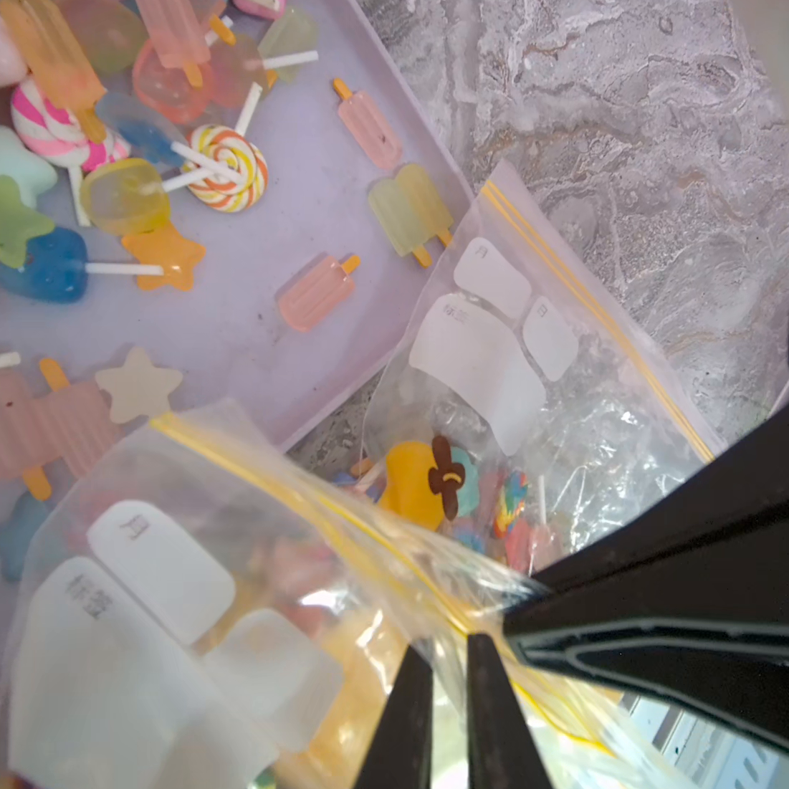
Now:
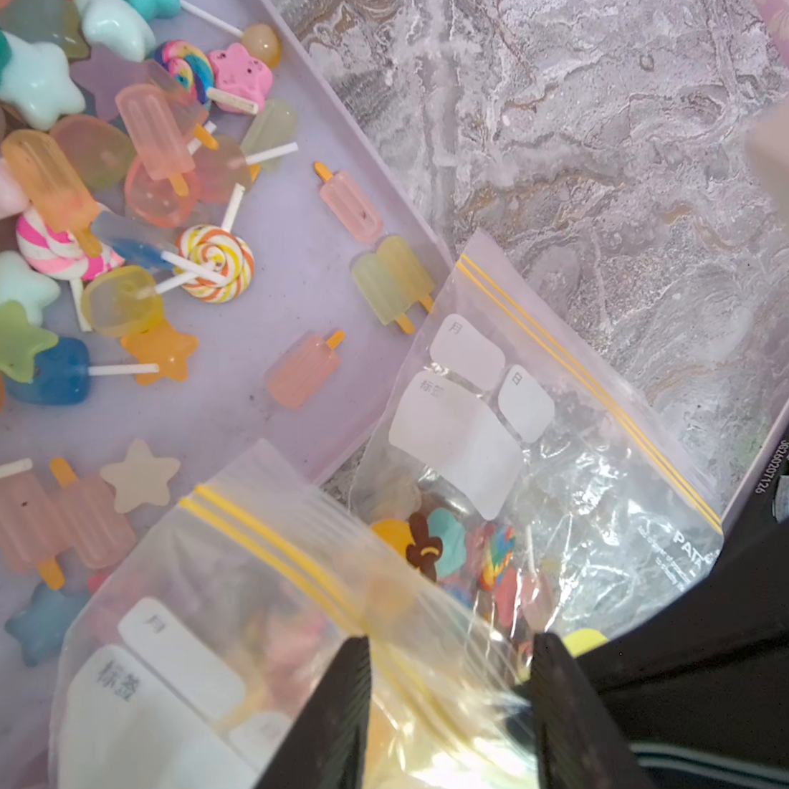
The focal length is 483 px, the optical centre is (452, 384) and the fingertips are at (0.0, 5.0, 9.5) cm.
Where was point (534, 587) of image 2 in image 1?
[545, 540]
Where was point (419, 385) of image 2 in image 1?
[442, 309]
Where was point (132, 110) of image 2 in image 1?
out of view
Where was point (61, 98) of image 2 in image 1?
out of view
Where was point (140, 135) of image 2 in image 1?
[152, 16]
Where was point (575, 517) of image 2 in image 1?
[589, 469]
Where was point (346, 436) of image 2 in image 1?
[357, 367]
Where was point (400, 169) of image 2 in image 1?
[421, 99]
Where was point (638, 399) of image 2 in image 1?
[655, 352]
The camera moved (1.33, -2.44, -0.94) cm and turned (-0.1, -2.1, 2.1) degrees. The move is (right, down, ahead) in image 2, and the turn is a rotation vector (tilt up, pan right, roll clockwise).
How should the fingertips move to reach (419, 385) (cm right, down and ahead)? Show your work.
In image 1: (442, 309)
Lens distortion: small
With the camera's turn undone = (442, 309) rotated by (0.1, 2.1, -2.1) degrees = (457, 308)
Parallax in y = 308 − 385 = -77 px
Pixels from centre = 308 − 384 = -76 px
Depth = (focal length × move down − pixels from centre × move ahead) / parallax = (483 × (-2.44) − (-76) × (-0.94)) / (-77) = (-1178.52 − 71.44) / (-77) = -1249.96 / (-77) = 16.2 cm
Right of the camera = (x − centre x) × depth / focal length = (419 − 452) × 16.2 / 483 = -1.1 cm
Down from the camera = (y − centre y) × depth / focal length = (385 − 384) × 16.2 / 483 = 0.0 cm
From the fingertips = (right, down, depth) − fingertips = (-1.1, 0.0, 16.2) − (0.0, 5.0, 9.5) = (-1.1, -5.0, 6.7) cm
Is that point where the fingertips would close? no
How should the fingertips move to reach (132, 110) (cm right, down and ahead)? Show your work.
In image 1: out of view, so can't triangulate
Estimated depth ≈ 15.7 cm
Right of the camera ≈ -10.4 cm
Down from the camera ≈ -8.4 cm
From the fingertips = (right, down, depth) − fingertips = (-10.4, -8.4, 15.7) − (0.0, 5.0, 9.5) = (-10.4, -13.4, 6.2) cm
Is that point where the fingertips would close? no
